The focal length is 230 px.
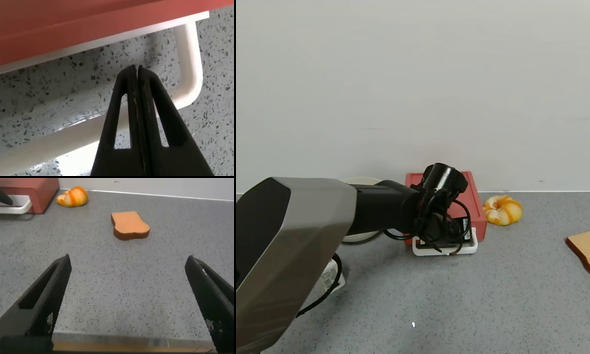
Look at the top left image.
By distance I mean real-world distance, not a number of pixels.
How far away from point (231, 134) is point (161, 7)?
0.579ft

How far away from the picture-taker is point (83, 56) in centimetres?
15.5

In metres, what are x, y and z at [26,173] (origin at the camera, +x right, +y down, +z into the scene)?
(-0.061, 0.057, 0.155)

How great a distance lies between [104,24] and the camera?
0.267 ft

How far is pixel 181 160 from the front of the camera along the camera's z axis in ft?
0.237

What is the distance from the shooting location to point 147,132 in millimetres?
83

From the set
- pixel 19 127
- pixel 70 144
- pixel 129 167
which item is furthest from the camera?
pixel 19 127

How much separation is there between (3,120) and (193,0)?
0.128 meters

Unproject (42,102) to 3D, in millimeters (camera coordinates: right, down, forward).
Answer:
(-48, 9, 151)

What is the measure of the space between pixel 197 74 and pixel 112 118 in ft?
0.228

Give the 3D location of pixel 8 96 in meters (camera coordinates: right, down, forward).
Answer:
(-0.068, 0.005, 0.143)

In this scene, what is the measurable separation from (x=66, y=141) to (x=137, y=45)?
8.8cm

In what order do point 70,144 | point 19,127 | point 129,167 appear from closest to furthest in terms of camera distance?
point 129,167, point 70,144, point 19,127

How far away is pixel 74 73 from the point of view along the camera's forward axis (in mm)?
155

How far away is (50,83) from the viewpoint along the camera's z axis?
15.1 cm

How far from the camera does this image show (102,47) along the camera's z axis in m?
0.159

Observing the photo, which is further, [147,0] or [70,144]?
[70,144]

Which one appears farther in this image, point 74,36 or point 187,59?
point 187,59

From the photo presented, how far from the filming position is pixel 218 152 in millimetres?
215

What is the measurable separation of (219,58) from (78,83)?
0.124 meters

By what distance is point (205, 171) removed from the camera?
6.9cm

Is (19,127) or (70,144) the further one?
(19,127)
